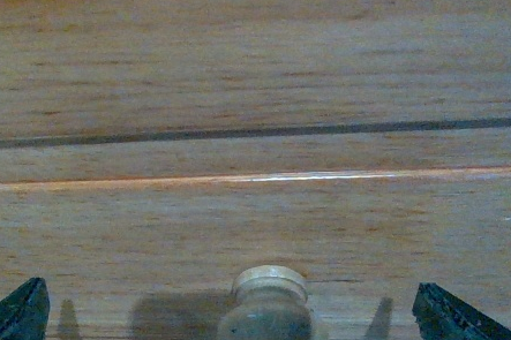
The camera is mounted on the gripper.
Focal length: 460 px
required lateral move for the knob:
Right.
the knob distance from viewpoint:
4 inches.
